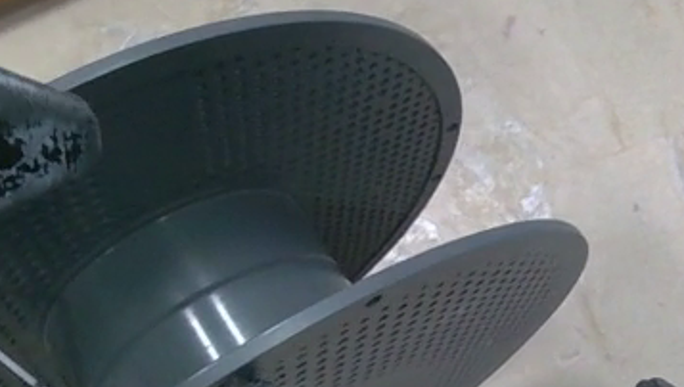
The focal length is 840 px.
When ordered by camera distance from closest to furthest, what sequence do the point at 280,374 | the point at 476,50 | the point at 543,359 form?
the point at 280,374, the point at 543,359, the point at 476,50

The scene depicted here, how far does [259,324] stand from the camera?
0.166 m

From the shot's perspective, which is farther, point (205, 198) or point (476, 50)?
point (476, 50)

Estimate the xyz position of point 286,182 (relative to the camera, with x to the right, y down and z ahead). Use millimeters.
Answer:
(-13, -2, 204)

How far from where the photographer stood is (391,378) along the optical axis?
184 mm

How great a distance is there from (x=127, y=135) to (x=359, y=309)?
58 mm

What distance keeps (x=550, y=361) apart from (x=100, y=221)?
0.211 m

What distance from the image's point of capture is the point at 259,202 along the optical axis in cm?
19.5

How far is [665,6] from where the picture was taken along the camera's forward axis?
386 mm

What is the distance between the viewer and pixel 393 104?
0.688 feet

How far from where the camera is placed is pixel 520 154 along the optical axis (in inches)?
14.36

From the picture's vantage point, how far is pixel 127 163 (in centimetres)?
17.3

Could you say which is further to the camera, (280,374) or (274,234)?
(274,234)

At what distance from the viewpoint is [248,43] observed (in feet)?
0.579

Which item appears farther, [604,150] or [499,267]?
[604,150]

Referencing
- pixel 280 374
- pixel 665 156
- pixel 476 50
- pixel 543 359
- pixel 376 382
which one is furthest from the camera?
pixel 476 50

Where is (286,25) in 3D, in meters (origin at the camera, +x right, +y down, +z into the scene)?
(-0.011, -0.033, 0.179)

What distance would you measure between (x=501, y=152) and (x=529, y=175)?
0.054 feet

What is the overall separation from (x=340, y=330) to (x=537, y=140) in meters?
0.238

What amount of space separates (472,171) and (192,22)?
150 mm

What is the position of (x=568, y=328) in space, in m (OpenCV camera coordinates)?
(0.093, 0.055, 0.330)

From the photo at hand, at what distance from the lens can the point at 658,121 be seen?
0.363m

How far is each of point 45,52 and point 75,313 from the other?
26.5cm
